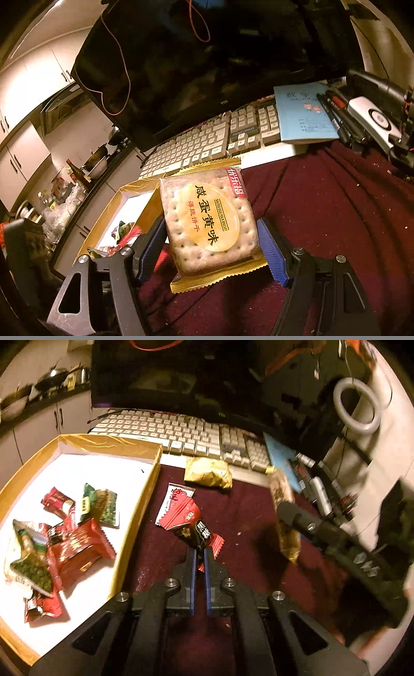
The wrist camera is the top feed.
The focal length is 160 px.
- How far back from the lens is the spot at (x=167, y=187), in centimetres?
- Seen from the camera, the spot at (x=167, y=187) lies at a depth of 12.3 centimetres.
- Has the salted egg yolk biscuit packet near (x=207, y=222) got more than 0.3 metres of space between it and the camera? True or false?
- false
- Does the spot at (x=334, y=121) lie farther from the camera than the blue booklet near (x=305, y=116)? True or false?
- false
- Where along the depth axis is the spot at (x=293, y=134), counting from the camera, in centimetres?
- Relative to the camera, the spot at (x=293, y=134) sits at a depth of 19.1 centimetres.
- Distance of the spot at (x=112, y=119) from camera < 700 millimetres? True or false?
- true
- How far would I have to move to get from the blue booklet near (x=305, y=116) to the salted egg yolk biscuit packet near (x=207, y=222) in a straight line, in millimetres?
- The blue booklet near (x=305, y=116) and the salted egg yolk biscuit packet near (x=207, y=222) sit about 214 millimetres from each other.
